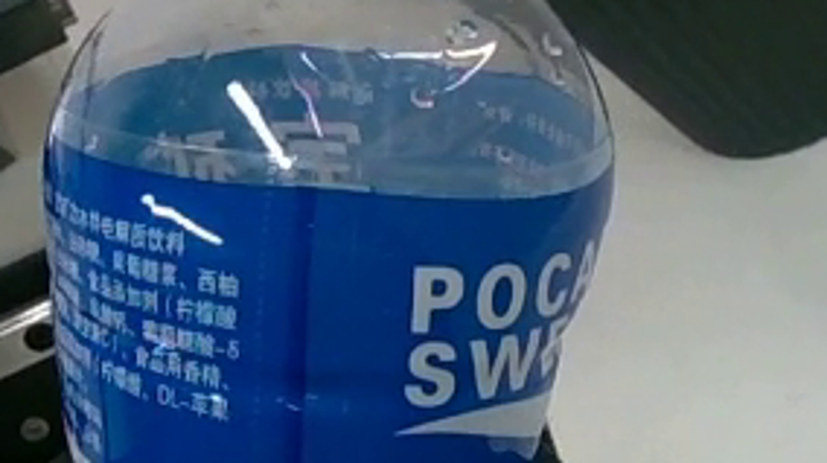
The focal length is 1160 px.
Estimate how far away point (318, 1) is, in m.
0.099
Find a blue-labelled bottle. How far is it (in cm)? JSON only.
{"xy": [321, 368], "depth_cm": 9.8}
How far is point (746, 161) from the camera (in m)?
0.752
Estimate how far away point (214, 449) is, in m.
0.103
